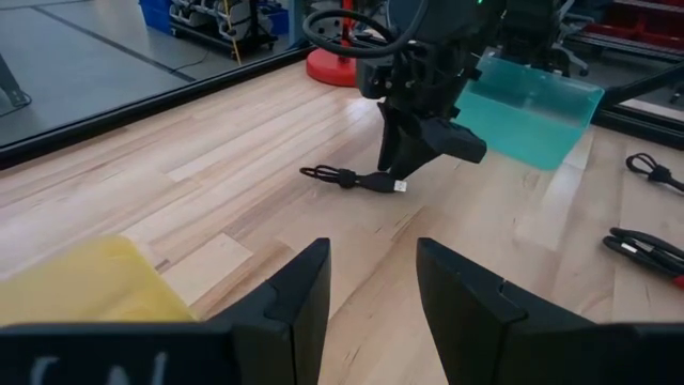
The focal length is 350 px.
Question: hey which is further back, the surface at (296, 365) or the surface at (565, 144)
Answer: The surface at (565, 144)

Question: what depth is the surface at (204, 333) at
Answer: Approximately 3.4 cm

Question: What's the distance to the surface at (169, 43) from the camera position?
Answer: Approximately 316.1 cm

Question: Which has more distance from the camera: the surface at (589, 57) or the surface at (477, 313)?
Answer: The surface at (589, 57)

